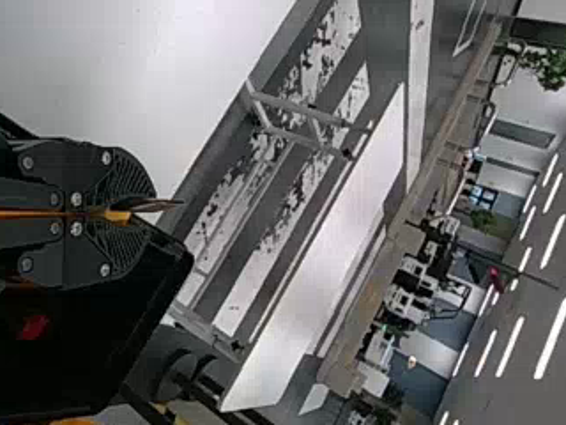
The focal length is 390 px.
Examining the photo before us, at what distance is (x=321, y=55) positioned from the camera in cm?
223.2

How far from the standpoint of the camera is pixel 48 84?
1.139 ft

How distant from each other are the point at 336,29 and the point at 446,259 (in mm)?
7414

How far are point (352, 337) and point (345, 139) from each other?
14.363 ft

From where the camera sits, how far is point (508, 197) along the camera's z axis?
10159 mm

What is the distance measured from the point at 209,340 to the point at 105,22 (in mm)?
1143

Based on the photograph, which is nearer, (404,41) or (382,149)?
(382,149)

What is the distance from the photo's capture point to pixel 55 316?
39.4 cm

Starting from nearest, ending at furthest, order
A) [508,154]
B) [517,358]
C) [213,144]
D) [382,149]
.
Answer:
1. [382,149]
2. [213,144]
3. [517,358]
4. [508,154]

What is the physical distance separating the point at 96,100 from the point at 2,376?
0.269 m

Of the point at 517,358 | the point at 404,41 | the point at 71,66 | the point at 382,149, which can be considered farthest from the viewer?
the point at 517,358

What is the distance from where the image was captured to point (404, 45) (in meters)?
3.277

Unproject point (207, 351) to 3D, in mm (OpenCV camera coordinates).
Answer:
(-500, 921, 2530)

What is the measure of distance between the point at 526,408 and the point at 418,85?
442.2cm

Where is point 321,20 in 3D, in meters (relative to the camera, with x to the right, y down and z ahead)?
(0.206, -1.048, 2.090)

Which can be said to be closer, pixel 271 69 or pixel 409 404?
pixel 271 69

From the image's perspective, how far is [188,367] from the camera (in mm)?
2376

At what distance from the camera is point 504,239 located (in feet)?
33.571

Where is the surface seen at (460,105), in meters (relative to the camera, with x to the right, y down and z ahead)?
(2.949, -1.781, 6.429)

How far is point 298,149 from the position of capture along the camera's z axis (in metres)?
2.499

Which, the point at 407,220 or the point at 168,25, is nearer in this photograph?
the point at 168,25

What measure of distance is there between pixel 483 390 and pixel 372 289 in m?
3.164

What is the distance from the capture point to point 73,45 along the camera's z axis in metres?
0.353
